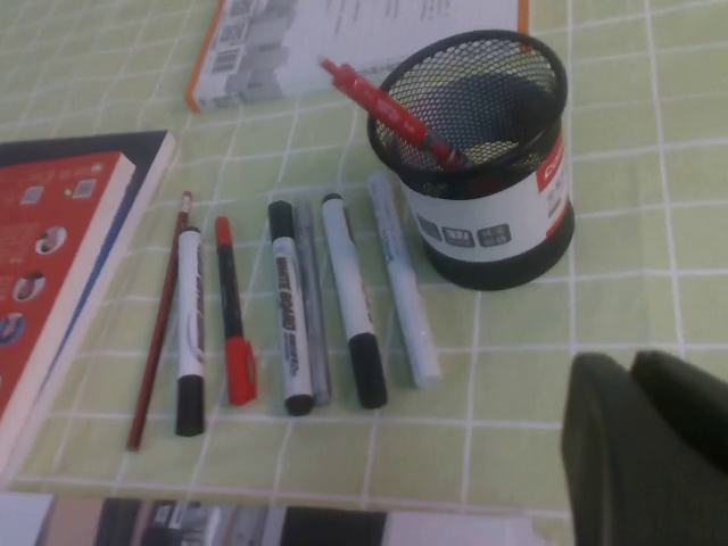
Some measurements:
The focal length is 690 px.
[request] Give me the range from the camera to the green checked cloth worktop seen at column 648, row 228. A rough figure will do.
[reply] approximately 356 mm
[request] Work out how far the red pen seen at column 387, row 110 is from the camera's viewpoint. A rough figure will do.
[reply] approximately 311 mm
[request] In this picture, how far from the camera is point column 511, row 316? A rough figure will do.
[reply] approximately 355 mm
[request] Depth check: which is nearer the camera, point column 147, row 455 or point column 120, row 129?
[reply] point column 147, row 455
